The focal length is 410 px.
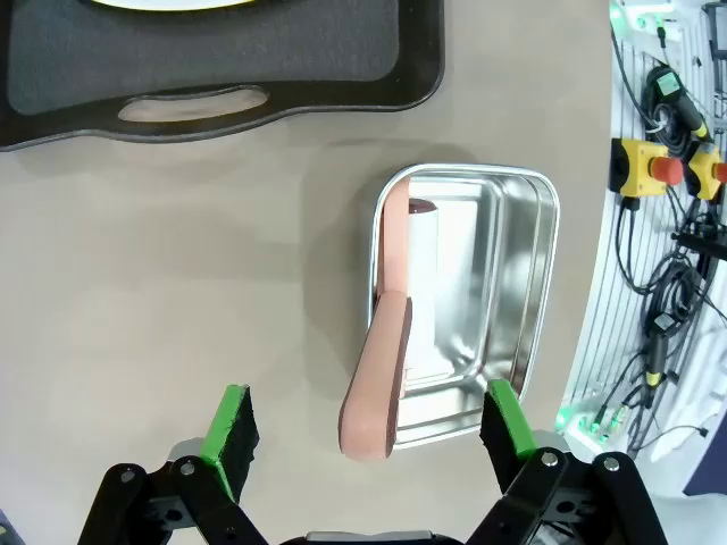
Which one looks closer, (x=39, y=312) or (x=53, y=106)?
(x=53, y=106)

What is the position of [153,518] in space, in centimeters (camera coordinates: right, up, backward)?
(-5.4, -6.3, -8.6)

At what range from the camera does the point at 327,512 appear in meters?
0.346

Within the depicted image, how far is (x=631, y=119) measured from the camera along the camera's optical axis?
492 millimetres

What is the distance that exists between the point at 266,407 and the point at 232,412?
0.597ft

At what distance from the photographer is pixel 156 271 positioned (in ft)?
0.773

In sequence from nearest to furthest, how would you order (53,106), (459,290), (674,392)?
(53,106) → (459,290) → (674,392)

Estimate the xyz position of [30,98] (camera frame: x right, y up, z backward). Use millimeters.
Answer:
(-199, 109, -173)

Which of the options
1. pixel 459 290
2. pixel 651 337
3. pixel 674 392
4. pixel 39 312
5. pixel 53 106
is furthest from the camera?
pixel 674 392

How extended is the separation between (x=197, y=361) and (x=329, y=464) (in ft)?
0.481

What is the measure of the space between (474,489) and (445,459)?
80mm

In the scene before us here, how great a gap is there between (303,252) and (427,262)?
0.079 meters

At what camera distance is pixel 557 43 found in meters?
0.266

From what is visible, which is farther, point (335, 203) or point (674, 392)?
point (674, 392)

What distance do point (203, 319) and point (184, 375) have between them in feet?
0.148

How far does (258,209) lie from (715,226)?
2.763ft

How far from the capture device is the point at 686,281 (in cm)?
63.2

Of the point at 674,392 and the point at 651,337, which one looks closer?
the point at 651,337

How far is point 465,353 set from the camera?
32.7 centimetres

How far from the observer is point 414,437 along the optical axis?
269 mm

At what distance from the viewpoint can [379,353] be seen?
0.535 feet

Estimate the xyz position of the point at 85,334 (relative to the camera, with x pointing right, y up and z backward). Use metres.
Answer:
(-0.184, -0.037, -0.232)

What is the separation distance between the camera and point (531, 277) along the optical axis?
272 mm
